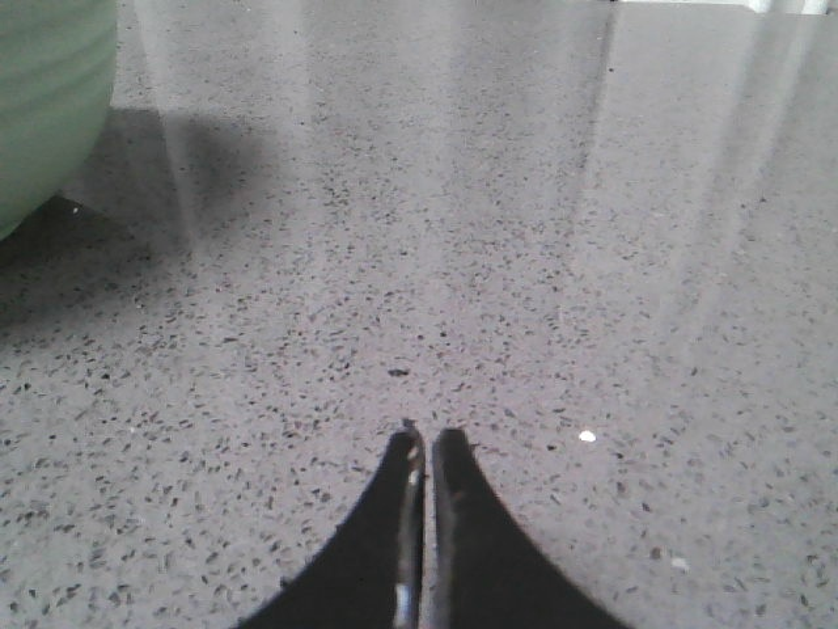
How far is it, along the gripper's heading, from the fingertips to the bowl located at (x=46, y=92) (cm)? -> Approx. 10.2 cm
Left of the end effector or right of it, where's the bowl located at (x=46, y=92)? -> Left
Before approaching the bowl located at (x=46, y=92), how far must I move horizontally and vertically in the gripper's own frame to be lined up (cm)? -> Left: 11.0 cm, up: 6.2 cm
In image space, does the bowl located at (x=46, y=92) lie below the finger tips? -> No
